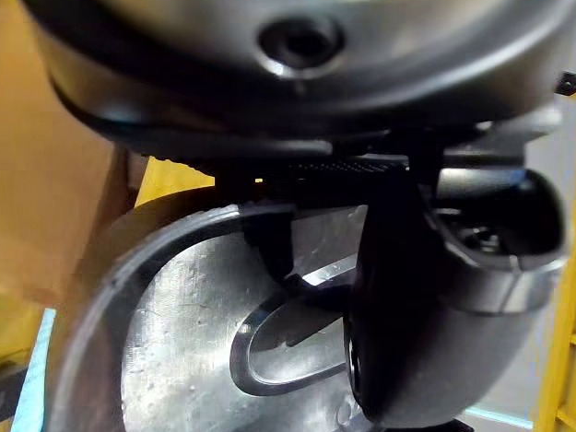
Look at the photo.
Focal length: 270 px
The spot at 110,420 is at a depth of three inches.
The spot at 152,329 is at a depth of three inches.
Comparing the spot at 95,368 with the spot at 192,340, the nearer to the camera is the spot at 95,368.
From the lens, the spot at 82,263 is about three inches away.
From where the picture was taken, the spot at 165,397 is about four inches away.
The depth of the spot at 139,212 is three inches.
